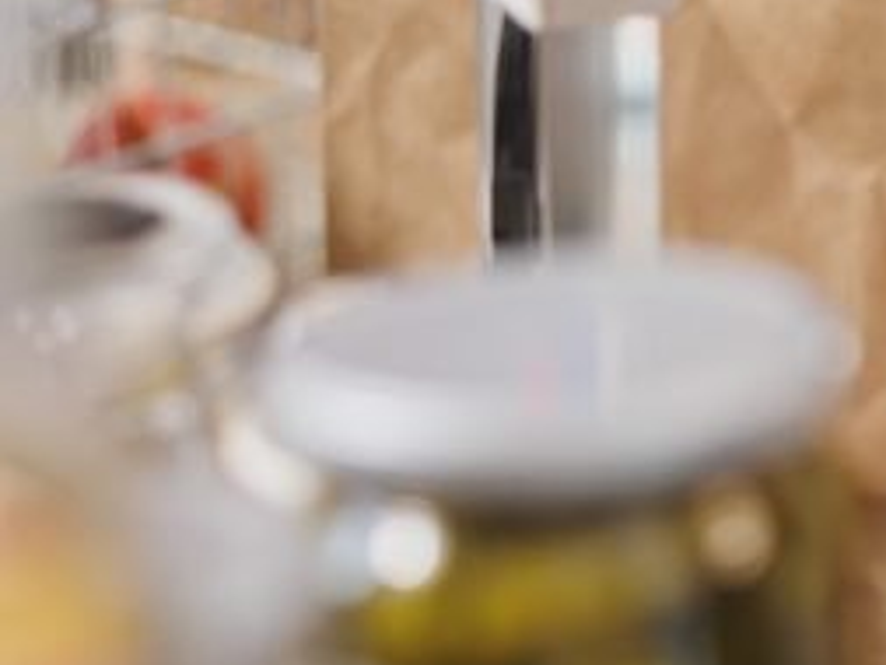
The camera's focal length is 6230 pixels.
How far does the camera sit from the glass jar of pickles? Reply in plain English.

The scene depth at the glass jar of pickles is 90.8 cm.

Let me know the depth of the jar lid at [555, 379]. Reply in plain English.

The camera sees the jar lid at [555, 379] at a depth of 91.5 cm.

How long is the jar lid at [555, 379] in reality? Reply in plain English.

Based on the photo, the length of the jar lid at [555, 379] is estimated at 8.7 cm.

